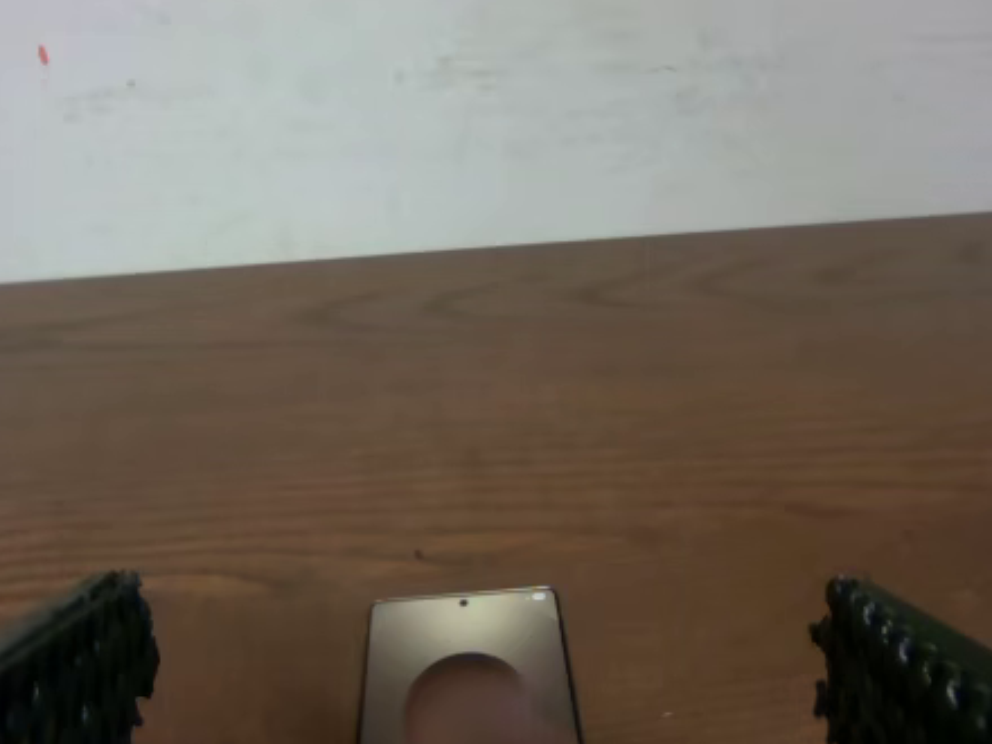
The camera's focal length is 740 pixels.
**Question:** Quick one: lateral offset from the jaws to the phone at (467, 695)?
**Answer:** Something like 12mm left.

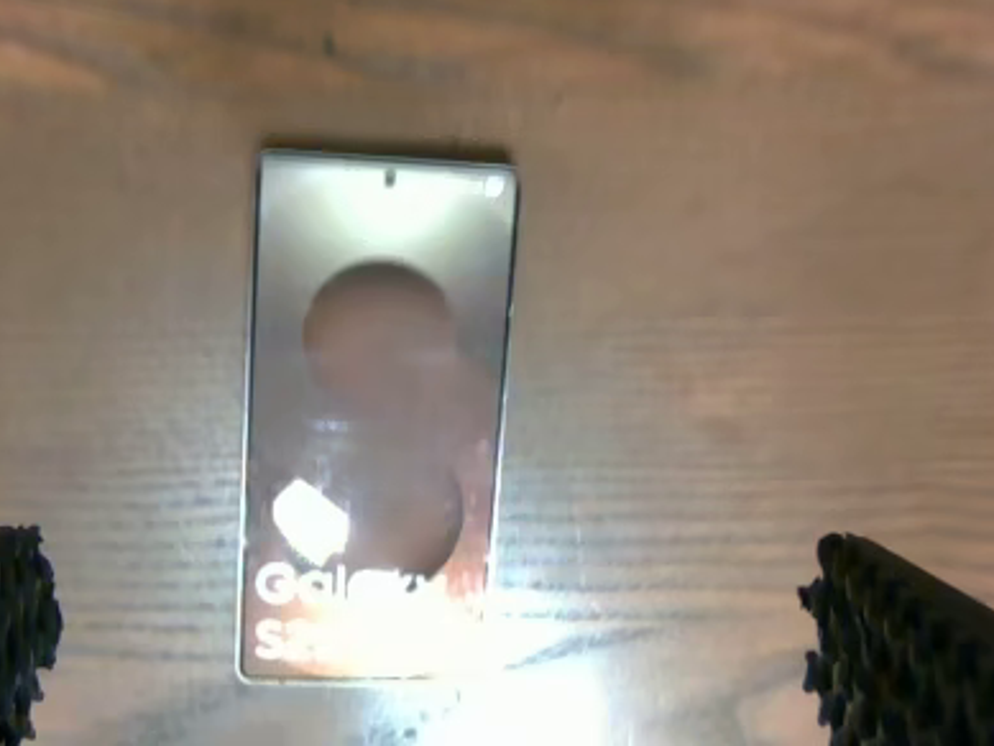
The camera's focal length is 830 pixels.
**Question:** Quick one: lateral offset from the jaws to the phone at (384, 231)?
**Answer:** Something like 19mm left.

